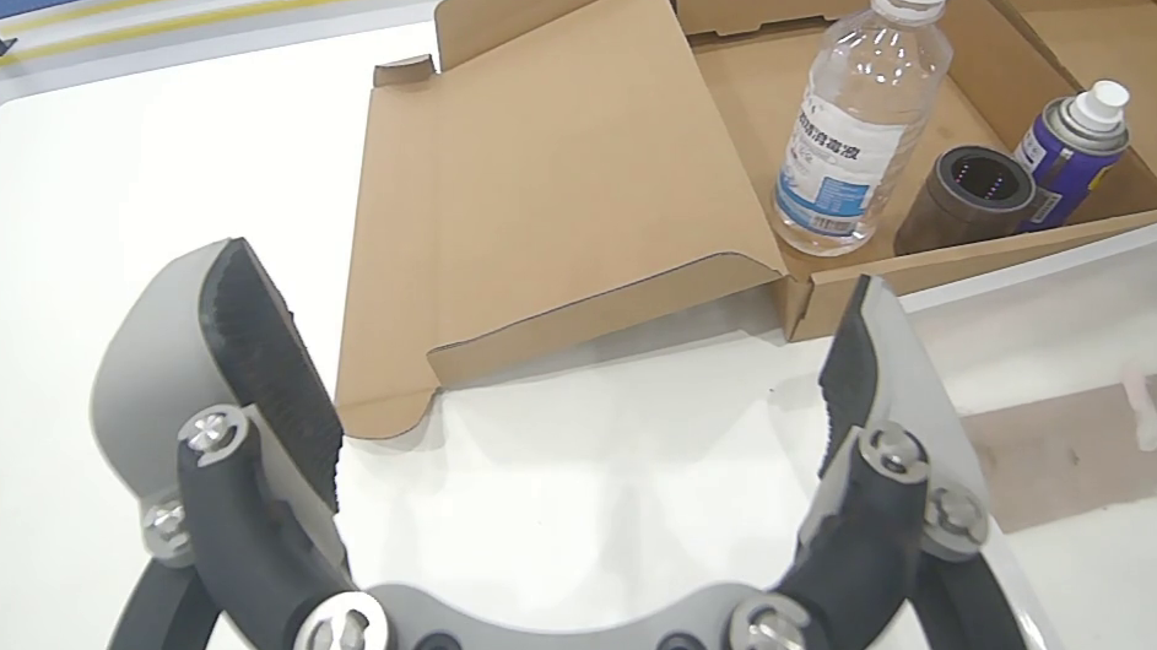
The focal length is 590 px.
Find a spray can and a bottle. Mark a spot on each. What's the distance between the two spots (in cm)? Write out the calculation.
Spray can: at (1072, 142), depth ≈ 28.9 cm
Bottle: at (858, 115), depth ≈ 28.9 cm
Offset in the image plane ≈ 11.5 cm
Depth offset = 28.9 − 28.9 = 0.0 cm
Total distance = √(offset in the image plane² + depth offset²) = √(11.5² + 0.0²) = 11.5 cm
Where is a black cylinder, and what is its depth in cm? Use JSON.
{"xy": [979, 194], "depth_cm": 32.7}
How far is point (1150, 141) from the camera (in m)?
0.397
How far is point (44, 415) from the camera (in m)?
0.376
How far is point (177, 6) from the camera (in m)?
2.392
